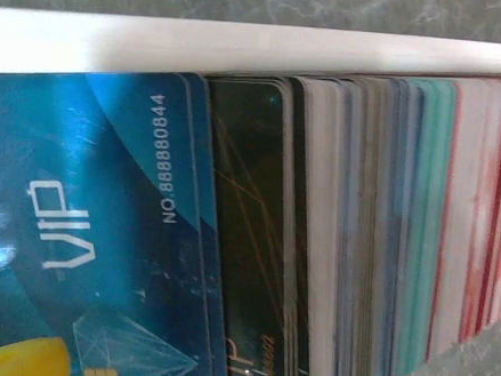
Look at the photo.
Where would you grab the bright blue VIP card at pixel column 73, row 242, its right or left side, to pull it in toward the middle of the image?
right
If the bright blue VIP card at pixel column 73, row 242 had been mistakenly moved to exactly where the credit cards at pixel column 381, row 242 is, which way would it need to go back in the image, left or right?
left
